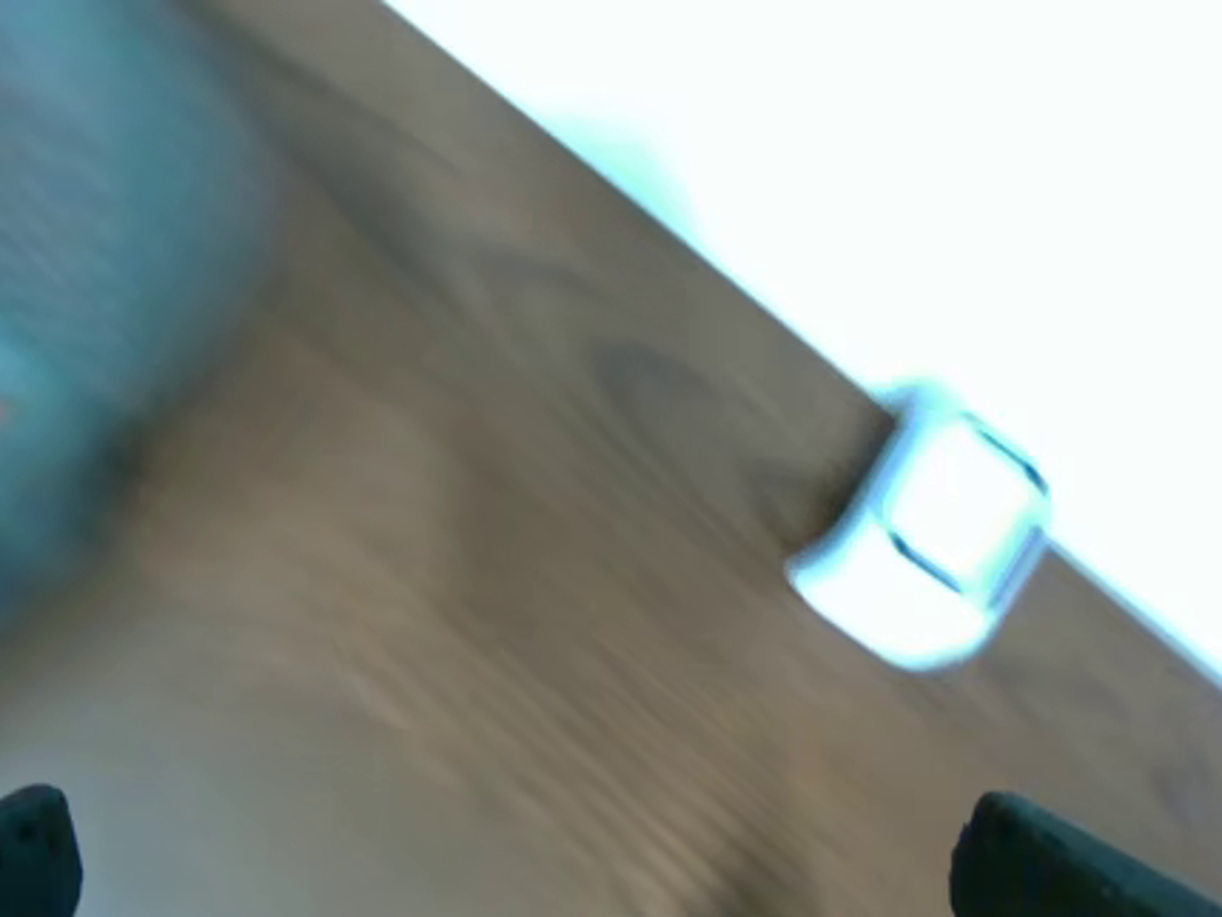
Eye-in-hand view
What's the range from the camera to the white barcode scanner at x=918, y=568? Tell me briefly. It's about 49.1cm away.
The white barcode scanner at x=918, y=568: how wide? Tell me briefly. Roughly 9.9cm.
